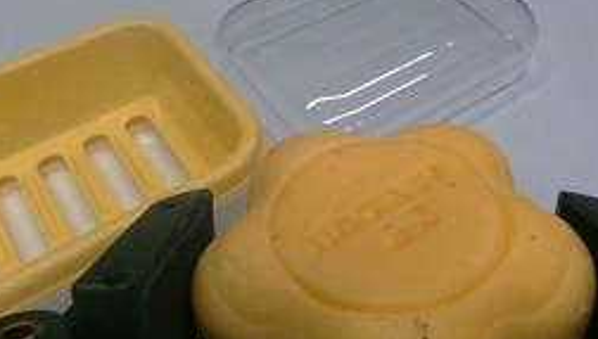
In the real scene, the yellow soap dish at <8, 205> and the spot at <274, 219> are separated by 15.2 cm, point to point.
Of the yellow soap dish at <8, 205> and the spot at <369, 65>, the more remote from the camera is the spot at <369, 65>.
The distance between the lens and the spot at <447, 100> is 22.6 cm.
